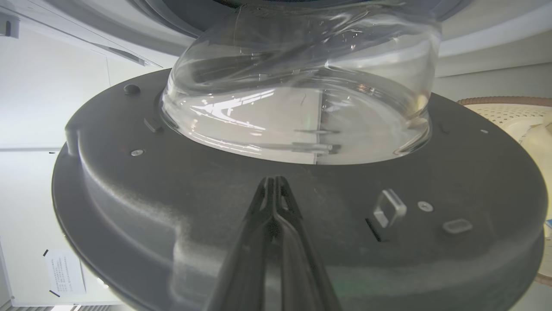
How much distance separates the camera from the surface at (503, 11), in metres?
Approx. 0.200 m.
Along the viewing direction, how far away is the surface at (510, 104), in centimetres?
Approx. 31.9 cm.
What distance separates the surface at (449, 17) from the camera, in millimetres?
Approx. 230 mm.
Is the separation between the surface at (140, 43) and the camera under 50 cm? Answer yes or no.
Yes.
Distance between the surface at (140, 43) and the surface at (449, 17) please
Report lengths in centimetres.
Approx. 37.5 cm.
